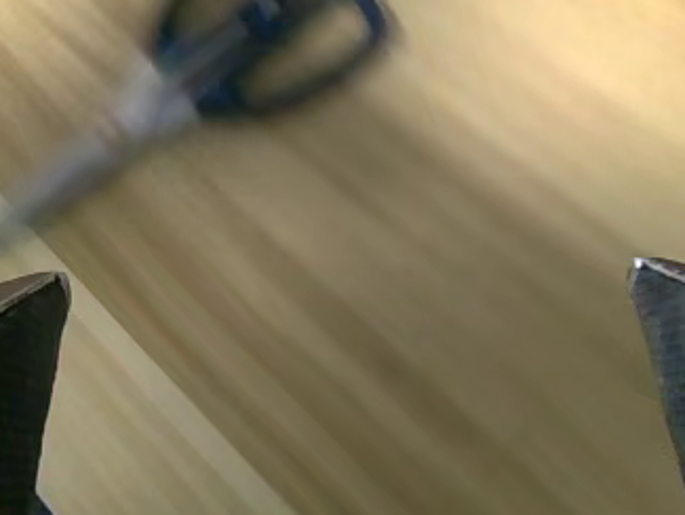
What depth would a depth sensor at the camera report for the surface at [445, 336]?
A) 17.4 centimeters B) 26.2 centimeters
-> B) 26.2 centimeters
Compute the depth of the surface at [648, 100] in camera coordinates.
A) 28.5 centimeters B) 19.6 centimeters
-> A) 28.5 centimeters
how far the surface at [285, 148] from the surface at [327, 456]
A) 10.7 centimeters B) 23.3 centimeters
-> A) 10.7 centimeters
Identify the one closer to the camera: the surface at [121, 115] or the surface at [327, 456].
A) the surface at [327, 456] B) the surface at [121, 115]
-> A) the surface at [327, 456]
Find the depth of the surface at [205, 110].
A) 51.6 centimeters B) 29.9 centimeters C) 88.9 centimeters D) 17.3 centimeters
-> B) 29.9 centimeters
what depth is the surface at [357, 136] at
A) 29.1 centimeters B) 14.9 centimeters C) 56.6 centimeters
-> A) 29.1 centimeters
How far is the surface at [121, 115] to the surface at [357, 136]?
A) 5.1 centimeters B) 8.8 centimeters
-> B) 8.8 centimeters
